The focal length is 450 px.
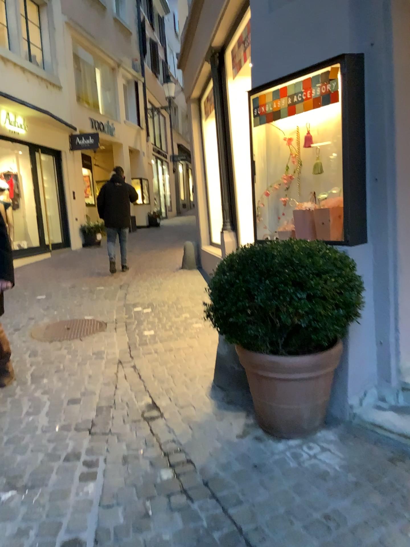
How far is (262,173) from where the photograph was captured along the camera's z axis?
3.03m

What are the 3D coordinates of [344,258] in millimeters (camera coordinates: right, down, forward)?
(699, -45, 2270)

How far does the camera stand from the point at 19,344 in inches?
158

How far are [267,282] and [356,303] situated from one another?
54 cm

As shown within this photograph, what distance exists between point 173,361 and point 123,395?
614mm

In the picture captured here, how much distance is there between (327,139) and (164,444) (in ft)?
6.20

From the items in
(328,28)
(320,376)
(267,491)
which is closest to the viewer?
(267,491)

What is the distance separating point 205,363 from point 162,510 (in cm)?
158

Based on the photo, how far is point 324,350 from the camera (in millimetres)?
2260

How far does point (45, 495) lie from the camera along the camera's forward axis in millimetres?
1974

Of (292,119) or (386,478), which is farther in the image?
(292,119)

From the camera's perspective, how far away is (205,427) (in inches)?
98.0

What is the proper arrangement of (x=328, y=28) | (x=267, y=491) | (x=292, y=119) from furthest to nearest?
(x=292, y=119), (x=328, y=28), (x=267, y=491)

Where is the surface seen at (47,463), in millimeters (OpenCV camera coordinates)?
(-768, 958, 2215)

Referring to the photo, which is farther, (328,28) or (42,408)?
(42,408)

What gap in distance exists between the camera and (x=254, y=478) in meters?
2.01

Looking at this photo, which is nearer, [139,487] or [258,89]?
[139,487]

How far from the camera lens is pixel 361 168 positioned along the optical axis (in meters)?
2.36

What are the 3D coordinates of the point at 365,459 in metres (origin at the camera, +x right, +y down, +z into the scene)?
(0.75, 0.90, 2.12)

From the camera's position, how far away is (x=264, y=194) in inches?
120

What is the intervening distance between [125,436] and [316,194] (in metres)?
1.73

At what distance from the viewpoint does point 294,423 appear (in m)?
2.29

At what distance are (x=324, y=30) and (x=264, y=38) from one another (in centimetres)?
44
